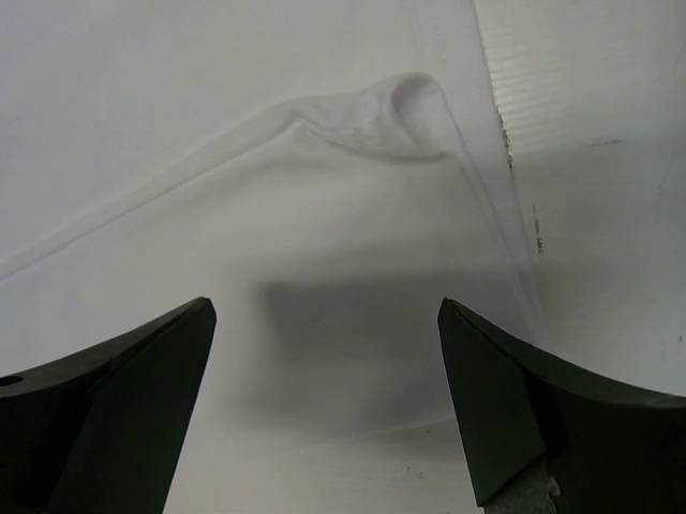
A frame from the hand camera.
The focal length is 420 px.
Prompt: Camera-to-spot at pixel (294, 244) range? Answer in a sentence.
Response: The image puts the spot at pixel (294, 244) at a depth of 6.9 in.

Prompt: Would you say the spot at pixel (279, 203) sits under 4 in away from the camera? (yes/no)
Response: no

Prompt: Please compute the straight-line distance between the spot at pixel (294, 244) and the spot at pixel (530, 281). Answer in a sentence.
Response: distance from the spot at pixel (294, 244) to the spot at pixel (530, 281) is roughly 3.7 in

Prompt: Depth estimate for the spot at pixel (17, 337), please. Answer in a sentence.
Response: Along the camera's viewing axis, the spot at pixel (17, 337) is 8.5 in out.

